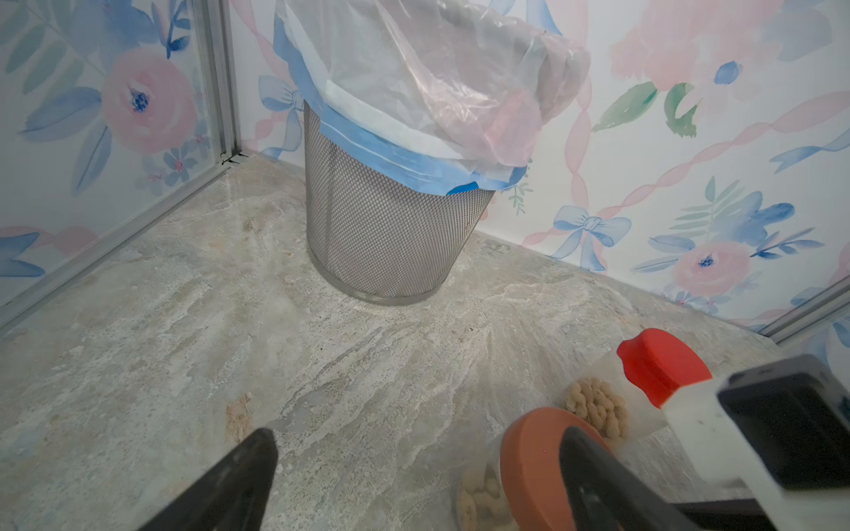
> Suppose a laser rangefinder on the camera measures both. Which reflection returns later, the jar @ (621, 391) or the brown lid @ (532, 482)?
the jar
> Suppose a person claims the jar @ (621, 391) is farther from the lens than the brown lid @ (532, 482). Is that person wrong or right?
right
> Would someone who claims the jar @ (621, 391) lies left of the image centre be mistaken?
yes
> A vertical line starts at the photo's centre and slides sideways. To cross the jar @ (621, 391) before reaching a side edge, which way should it slide, right or left?
right
